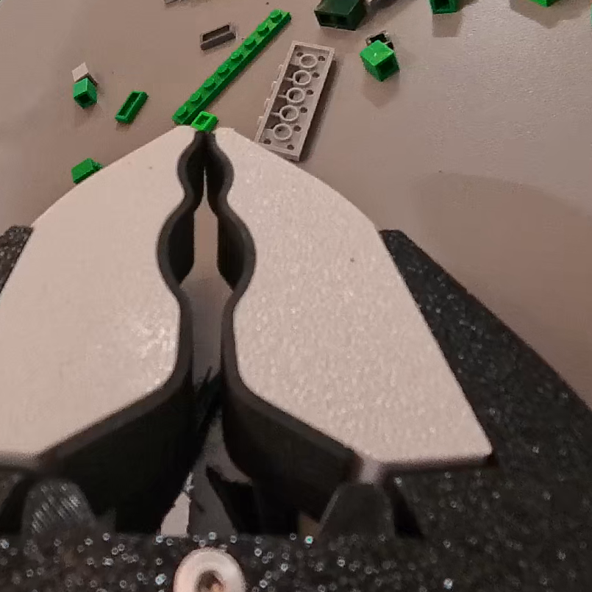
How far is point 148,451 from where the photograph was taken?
0.244ft

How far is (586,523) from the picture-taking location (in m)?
0.069

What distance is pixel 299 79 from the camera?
8.04 inches

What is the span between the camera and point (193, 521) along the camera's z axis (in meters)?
0.158

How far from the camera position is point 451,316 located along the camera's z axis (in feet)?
0.287

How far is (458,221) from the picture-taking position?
0.167 m

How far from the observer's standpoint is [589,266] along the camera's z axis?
0.499 ft
